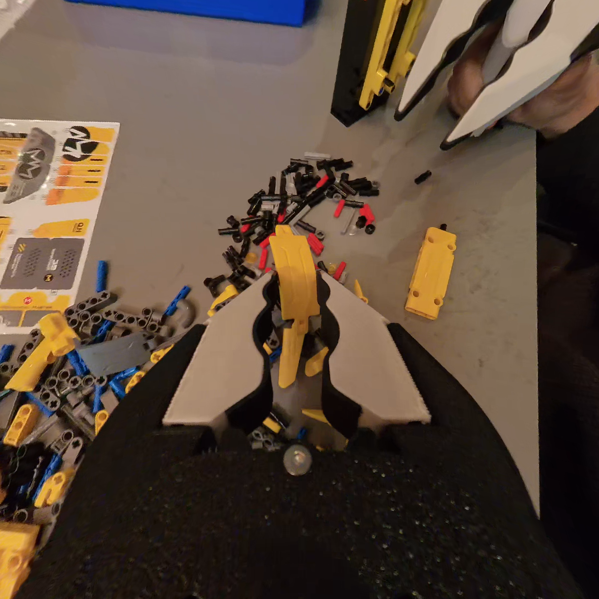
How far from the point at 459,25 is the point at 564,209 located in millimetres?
237

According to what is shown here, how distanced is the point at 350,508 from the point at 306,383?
12.8cm

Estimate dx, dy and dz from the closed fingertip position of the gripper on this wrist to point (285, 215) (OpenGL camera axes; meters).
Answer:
(-0.011, 0.055, -0.054)

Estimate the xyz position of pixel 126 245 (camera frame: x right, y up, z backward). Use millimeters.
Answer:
(-135, 42, -196)

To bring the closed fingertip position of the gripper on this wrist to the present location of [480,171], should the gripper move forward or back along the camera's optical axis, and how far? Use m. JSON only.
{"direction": "forward", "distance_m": 0.076}

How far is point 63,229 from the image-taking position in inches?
7.78

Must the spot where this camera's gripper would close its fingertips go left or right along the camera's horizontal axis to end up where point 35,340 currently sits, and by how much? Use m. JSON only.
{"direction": "left", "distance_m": 0.175}

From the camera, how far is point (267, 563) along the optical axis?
0.039m

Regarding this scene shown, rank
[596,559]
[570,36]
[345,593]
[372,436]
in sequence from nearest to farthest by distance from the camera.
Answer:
[345,593] → [372,436] → [570,36] → [596,559]

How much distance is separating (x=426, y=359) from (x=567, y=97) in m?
0.255

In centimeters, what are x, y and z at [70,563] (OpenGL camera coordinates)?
(-3.8, -4.4, -4.1)

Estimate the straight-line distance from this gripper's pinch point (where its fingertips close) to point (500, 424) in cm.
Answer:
16.7

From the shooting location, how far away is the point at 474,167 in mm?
229

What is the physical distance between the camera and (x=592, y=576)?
0.165 metres

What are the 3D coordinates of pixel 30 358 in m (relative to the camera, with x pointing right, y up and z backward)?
(-0.170, -0.038, -0.159)

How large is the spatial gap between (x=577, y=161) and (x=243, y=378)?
0.351m

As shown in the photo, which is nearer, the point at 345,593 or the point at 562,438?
the point at 345,593

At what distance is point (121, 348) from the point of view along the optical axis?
155 mm

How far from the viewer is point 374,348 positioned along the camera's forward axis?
0.084 meters

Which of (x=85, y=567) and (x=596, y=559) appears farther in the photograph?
(x=596, y=559)

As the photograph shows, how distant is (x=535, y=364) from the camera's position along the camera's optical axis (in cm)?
17.9

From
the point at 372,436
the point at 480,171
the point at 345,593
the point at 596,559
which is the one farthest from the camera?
the point at 480,171

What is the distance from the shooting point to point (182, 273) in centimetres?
19.1

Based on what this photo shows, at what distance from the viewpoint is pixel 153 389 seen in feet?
0.231

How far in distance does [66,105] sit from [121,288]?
198 mm

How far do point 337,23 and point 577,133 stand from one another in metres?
0.265
